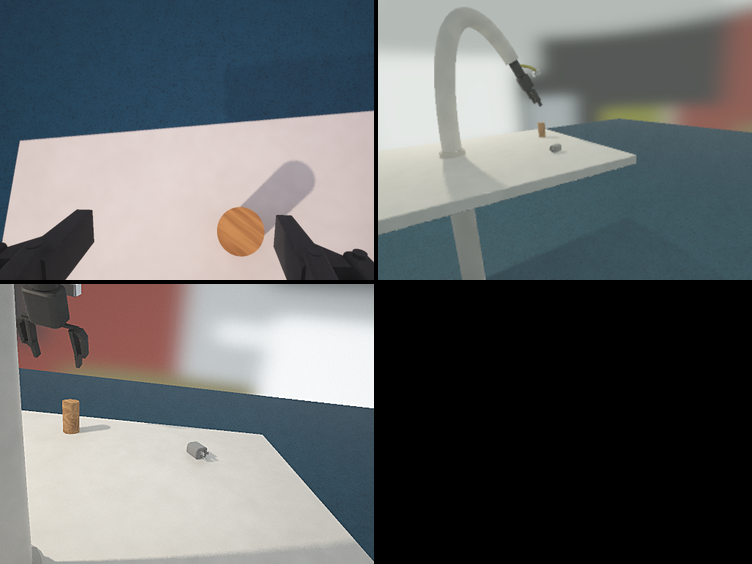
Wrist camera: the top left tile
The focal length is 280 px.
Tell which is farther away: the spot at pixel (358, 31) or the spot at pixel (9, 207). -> The spot at pixel (358, 31), it's more distant.
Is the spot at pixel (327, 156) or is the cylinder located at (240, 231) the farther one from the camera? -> The spot at pixel (327, 156) is the more distant one.
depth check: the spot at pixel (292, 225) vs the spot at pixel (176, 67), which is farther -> Farther: the spot at pixel (176, 67)
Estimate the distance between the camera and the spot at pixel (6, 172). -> 44.5 inches or so.
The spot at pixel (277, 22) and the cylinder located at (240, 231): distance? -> I'd say 44.3 inches.
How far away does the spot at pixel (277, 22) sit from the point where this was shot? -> Its depth is about 44.4 inches.
